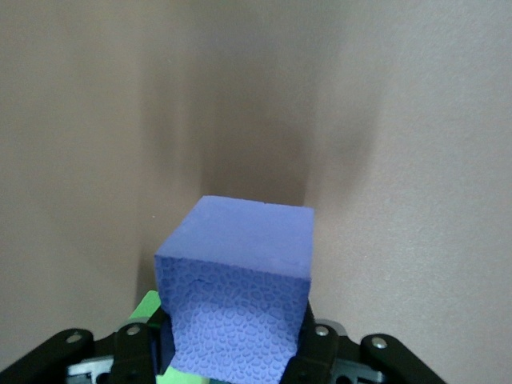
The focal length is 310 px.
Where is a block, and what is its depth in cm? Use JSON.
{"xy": [234, 266], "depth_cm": 11.2}
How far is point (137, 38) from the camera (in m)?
0.197
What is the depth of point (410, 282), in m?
0.189
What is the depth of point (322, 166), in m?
0.187
